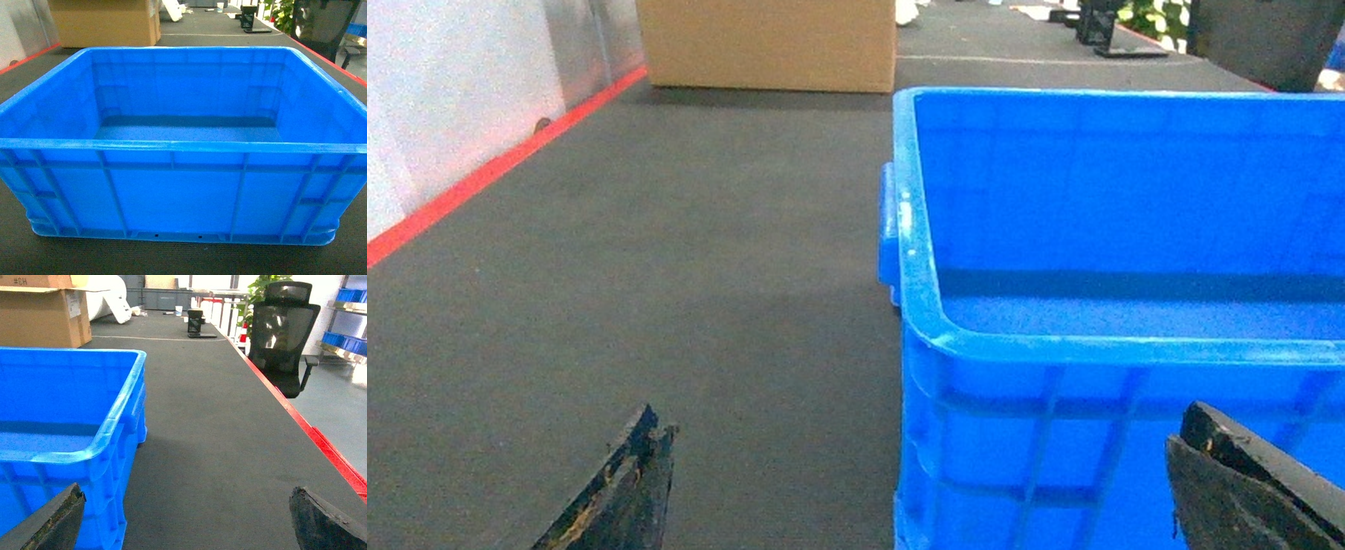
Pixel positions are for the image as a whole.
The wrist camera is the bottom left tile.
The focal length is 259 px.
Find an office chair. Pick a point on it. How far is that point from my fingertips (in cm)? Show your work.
Where the fingertips would meet: at (188, 492), depth ≈ 10.1 cm
Office chair: at (283, 336), depth ≈ 200.5 cm
Ahead = object depth - fingertip depth = 200.5 - 10.1 = 190.4 cm
Right of the fingertips ≈ 91.4 cm
Down from the fingertips ≈ -79.3 cm
Straight-line distance = √(ahead² + right² + down²) = √(190.4² + 91.4² + (-79.3)²) = 225.6 cm
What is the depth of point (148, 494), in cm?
40.1
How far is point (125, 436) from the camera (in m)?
0.322
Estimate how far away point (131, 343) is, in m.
1.304
